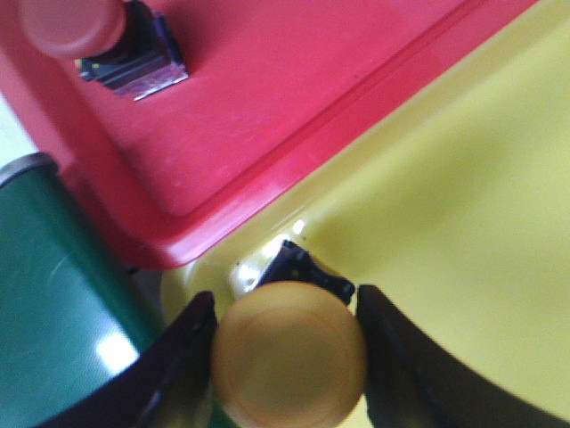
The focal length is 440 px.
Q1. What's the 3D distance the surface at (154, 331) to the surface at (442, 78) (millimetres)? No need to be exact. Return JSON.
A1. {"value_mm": 159}

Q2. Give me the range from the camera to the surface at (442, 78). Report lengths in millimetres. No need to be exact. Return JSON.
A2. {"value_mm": 191}

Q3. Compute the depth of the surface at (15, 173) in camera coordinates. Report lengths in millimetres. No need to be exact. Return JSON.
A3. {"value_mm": 171}

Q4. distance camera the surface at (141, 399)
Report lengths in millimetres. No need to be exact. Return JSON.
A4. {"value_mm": 69}

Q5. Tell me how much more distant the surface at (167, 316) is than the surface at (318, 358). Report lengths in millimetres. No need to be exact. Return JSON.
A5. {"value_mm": 111}

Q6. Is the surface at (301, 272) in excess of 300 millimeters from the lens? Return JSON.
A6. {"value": false}

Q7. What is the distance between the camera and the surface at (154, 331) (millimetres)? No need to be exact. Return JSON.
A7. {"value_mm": 172}

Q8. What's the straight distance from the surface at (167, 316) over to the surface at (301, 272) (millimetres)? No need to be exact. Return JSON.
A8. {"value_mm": 105}

